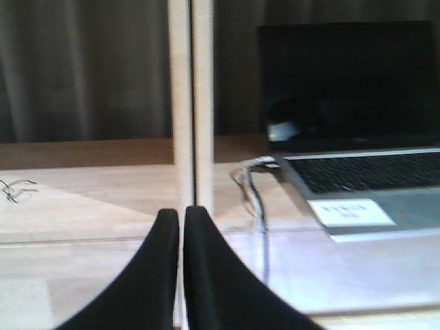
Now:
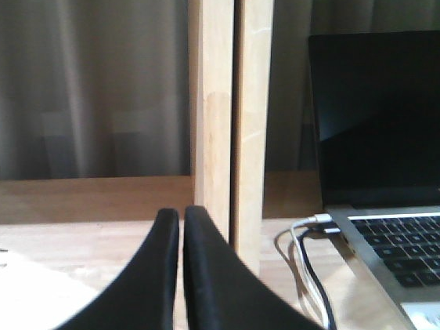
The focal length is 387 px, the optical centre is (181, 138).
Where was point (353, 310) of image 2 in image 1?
[278, 207]
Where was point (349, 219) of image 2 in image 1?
[285, 159]
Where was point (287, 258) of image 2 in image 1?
[239, 183]
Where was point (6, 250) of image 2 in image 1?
[35, 182]
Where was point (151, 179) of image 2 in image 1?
[141, 140]
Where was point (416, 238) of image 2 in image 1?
[330, 168]
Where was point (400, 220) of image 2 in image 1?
[321, 159]
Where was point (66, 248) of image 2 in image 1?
[80, 180]
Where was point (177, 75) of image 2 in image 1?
[160, 58]
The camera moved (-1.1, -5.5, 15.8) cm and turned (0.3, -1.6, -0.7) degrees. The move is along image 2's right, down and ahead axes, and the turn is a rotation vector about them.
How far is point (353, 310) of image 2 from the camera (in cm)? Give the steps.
Same point in image 1: (278, 207)
Lens distortion: small
Without the rotation = (278, 207) rotated by (-0.3, 1.6, 0.7) degrees = (289, 211)
Shift in y = 211 - 310 = -99 px
Pixels from centre = 211 - 138 = 73 px
Depth = (focal length · move down - pixels from centre · move ahead) / shift = (387 · (-5.5) - 73 · 15.8) / (-99) = (-2128.5 - 1153.4) / (-99) = -3281.9 / (-99) = 33.2 cm
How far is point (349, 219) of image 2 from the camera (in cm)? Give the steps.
Same point in image 1: (285, 159)
Lens distortion: small
Without the rotation = (285, 159) rotated by (-0.3, 1.6, 0.7) degrees = (296, 163)
Shift in y = 163 - 219 = -56 px
Pixels from centre = 163 - 138 = 25 px
Depth = (focal length · move down - pixels from centre · move ahead) / shift = (387 · (-5.5) - 25 · 15.8) / (-56) = (-2128.5 - 395) / (-56) = -2523.5 / (-56) = 45.1 cm
